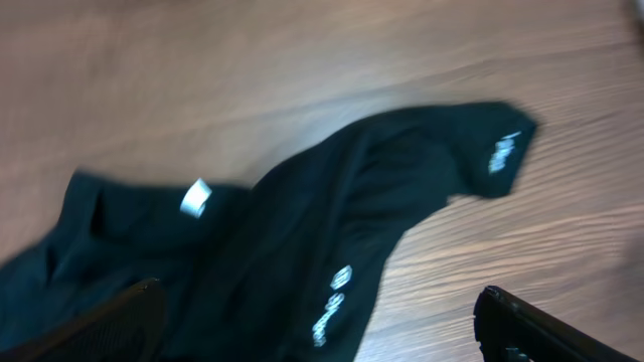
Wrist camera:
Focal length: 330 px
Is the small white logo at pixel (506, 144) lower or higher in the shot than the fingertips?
In the shot, the small white logo at pixel (506, 144) appears higher than the fingertips.
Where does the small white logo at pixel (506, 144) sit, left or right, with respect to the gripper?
Relative to the gripper, the small white logo at pixel (506, 144) is on the right.
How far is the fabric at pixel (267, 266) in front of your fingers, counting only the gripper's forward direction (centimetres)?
In the pointing direction, the distance still to close between the jaws and the fabric is 20.9 cm.
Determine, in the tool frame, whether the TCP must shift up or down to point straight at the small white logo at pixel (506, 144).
In the tool frame, the vertical direction toward the small white logo at pixel (506, 144) is down.
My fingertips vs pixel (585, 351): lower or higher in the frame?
The fingertips are higher in the frame.
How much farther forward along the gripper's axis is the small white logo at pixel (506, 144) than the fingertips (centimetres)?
Moving straight along its axis, the tool tip reaches the level of the small white logo at pixel (506, 144) after 31.1 cm.
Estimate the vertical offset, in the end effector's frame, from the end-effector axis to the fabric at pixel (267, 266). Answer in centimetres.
The TCP, moving up or down in the gripper's frame to center on the fabric at pixel (267, 266), needs to go 16.9 cm down.
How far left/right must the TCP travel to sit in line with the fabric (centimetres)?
The sideways correction needed to align the end effector with the fabric is 6.1 cm to the left.
